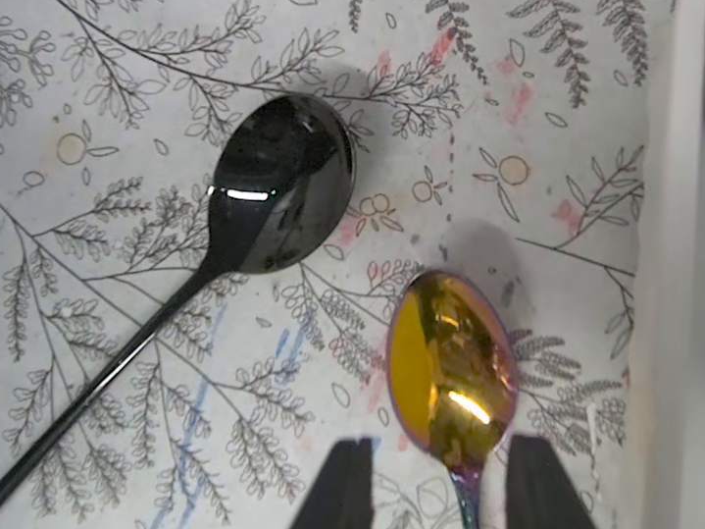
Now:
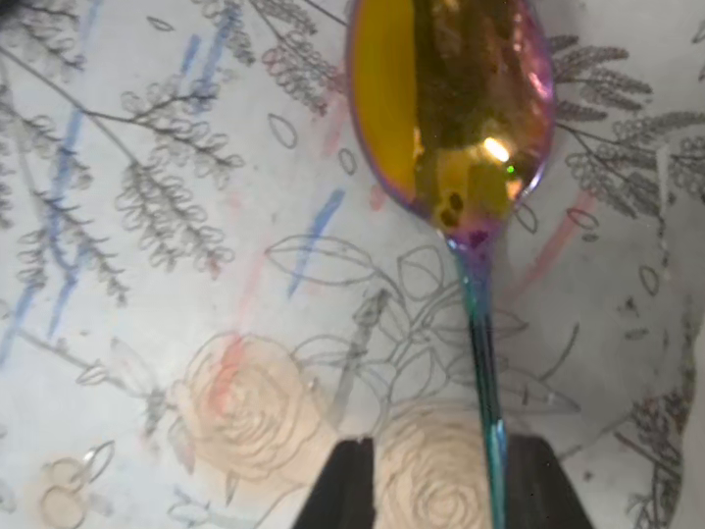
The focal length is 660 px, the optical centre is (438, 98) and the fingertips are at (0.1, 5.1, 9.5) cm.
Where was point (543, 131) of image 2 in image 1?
[510, 400]
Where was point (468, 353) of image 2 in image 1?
out of view
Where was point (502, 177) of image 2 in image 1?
[484, 432]
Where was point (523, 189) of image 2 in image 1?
[499, 438]
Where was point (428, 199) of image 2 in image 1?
[437, 446]
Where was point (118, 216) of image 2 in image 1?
[227, 457]
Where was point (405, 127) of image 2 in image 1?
[423, 398]
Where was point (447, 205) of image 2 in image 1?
[450, 450]
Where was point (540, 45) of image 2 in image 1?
[506, 341]
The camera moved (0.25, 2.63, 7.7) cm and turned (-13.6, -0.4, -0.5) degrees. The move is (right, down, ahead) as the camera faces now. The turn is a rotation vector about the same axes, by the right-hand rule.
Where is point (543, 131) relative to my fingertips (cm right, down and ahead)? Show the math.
In image 1: (510, 400)
Lens distortion: small, but non-square pixels can throw off triangulation
Depth ≈ 10.8 cm
Right of the camera = (x - centre x) * depth / focal length = (543 - 438) * 10.8 / 660 = 1.7 cm
Down from the camera = (y - centre y) * depth / focal length = (131 - 98) * 10.8 / 660 = 0.5 cm
Offset = (right, down, depth) - fingertips = (1.7, 0.5, 10.8) - (0.1, 5.1, 9.5) = (1.6, -4.6, 1.3) cm
Is that point where the fingertips would close? no
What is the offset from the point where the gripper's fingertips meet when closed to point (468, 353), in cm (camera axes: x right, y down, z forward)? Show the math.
In image 1: out of view, so can't triangulate
Depth ≈ 12.3 cm
Right of the camera ≈ 0.6 cm
Down from the camera ≈ 4.4 cm
Offset = (right, down, depth) - fingertips = (0.6, 4.4, 12.3) - (0.1, 5.1, 9.5) = (0.5, -0.7, 2.8) cm
Is that point where the fingertips would close? no
